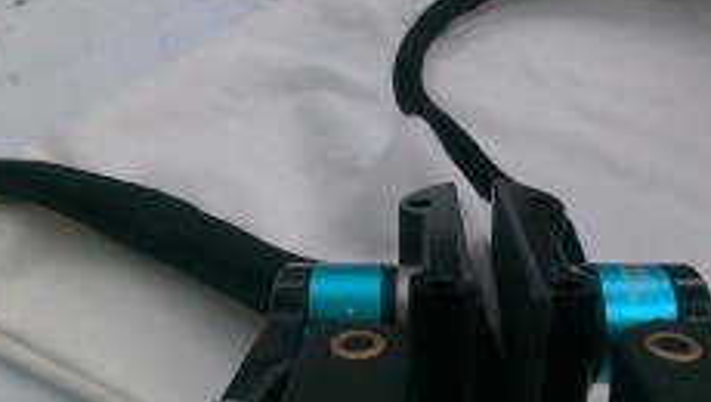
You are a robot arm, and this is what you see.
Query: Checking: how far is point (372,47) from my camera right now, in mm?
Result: 241 mm
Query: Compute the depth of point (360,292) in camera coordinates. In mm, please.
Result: 89 mm
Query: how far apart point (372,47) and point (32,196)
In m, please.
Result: 0.124 m
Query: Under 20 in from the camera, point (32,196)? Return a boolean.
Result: True
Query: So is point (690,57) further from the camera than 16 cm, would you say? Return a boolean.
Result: True
